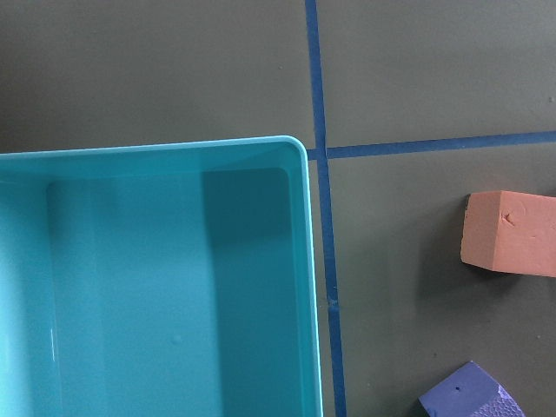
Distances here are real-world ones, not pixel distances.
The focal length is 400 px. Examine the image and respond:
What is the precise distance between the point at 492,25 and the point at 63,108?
393mm

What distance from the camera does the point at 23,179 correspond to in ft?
1.09

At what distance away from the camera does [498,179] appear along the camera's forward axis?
362mm

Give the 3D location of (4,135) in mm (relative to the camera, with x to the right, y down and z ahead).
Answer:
(-250, -69, 368)

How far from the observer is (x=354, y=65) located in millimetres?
362

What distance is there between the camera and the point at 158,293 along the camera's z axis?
366mm

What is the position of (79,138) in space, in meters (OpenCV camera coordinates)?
(-0.180, -0.066, 0.367)

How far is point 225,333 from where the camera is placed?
366 mm

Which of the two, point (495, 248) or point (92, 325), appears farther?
point (92, 325)

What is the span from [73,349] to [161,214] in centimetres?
14.8

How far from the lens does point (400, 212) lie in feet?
1.19

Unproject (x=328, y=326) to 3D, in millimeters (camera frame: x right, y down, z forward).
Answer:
(46, 105, 366)

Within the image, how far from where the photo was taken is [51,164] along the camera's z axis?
291 mm

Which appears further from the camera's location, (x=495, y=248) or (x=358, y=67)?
(x=358, y=67)

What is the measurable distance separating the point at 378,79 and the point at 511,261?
18.7cm

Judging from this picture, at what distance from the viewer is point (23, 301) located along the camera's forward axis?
33.7cm

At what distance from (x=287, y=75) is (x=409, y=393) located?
30.8 centimetres

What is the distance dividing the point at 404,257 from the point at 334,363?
4.52 inches

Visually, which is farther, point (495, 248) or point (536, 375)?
point (536, 375)

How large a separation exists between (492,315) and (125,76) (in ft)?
1.30

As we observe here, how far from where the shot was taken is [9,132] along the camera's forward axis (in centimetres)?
36.7
